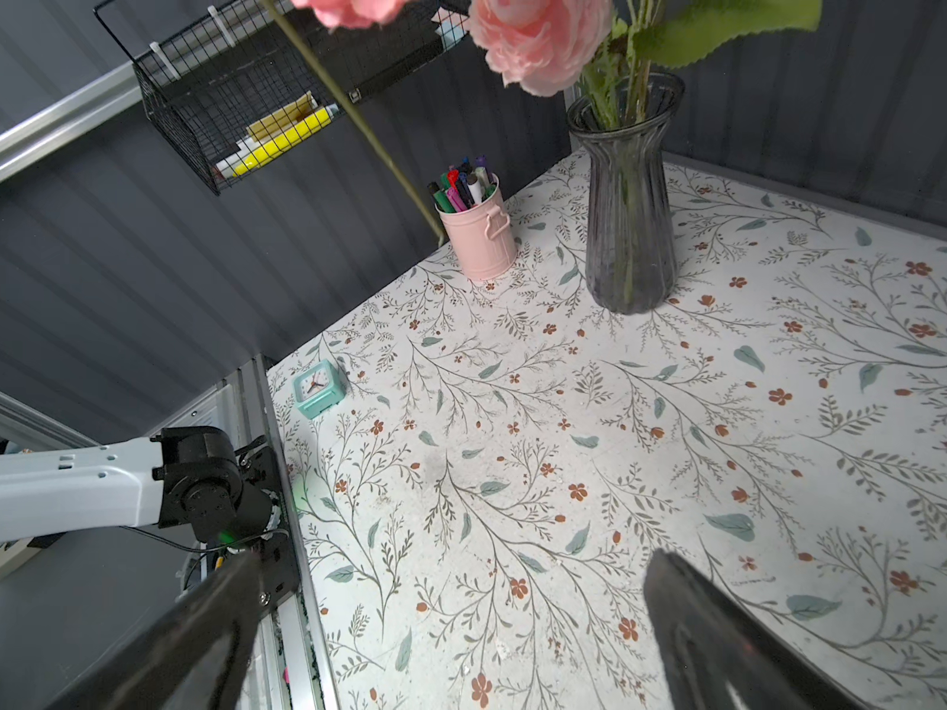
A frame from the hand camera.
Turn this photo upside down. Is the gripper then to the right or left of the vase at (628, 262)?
Right
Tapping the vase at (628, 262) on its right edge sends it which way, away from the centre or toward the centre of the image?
Toward the centre
